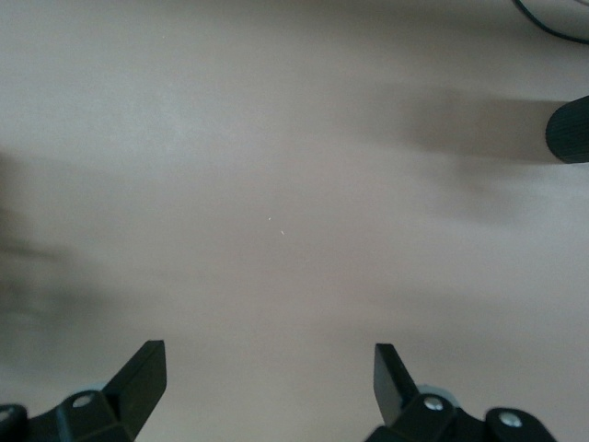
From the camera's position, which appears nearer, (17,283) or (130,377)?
(130,377)

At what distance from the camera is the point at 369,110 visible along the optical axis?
556 millimetres

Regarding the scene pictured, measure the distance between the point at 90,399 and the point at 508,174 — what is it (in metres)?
0.616

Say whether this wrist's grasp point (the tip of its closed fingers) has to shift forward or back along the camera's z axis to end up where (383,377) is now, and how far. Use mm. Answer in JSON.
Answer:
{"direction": "back", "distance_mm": 29}

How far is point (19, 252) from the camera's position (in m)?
0.594

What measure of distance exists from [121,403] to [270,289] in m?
0.477

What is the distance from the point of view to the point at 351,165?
1.853ft

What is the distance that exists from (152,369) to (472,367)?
60.2 cm

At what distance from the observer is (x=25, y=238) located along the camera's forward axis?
1.940ft

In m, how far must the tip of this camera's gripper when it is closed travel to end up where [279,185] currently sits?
0.424

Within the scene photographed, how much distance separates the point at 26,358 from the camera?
2.006 ft

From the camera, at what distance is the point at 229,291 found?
590 millimetres

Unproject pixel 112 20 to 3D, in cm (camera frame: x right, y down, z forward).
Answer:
(-28.9, -31.7, 55.4)

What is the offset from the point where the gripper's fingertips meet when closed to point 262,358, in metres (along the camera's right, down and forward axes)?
(-0.047, 0.170, 0.435)

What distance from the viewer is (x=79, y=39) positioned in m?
0.558

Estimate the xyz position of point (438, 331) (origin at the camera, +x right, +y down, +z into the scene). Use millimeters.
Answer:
(234, 181, 586)

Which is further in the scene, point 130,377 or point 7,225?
point 7,225

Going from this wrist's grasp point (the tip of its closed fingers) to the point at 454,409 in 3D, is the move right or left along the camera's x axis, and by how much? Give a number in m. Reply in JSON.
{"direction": "right", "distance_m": 0.056}

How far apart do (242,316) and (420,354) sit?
303 millimetres

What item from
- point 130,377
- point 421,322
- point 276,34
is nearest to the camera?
point 130,377

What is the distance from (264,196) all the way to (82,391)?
470 millimetres

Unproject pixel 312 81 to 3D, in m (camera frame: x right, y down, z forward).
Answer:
(0.024, -0.220, 0.554)

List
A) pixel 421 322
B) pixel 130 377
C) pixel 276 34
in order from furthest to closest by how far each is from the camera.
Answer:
1. pixel 421 322
2. pixel 276 34
3. pixel 130 377

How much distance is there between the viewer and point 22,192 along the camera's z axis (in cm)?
58.4

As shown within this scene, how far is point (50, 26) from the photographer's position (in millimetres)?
557

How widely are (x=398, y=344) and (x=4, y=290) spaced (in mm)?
672

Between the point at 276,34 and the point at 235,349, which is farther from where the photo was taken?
the point at 235,349
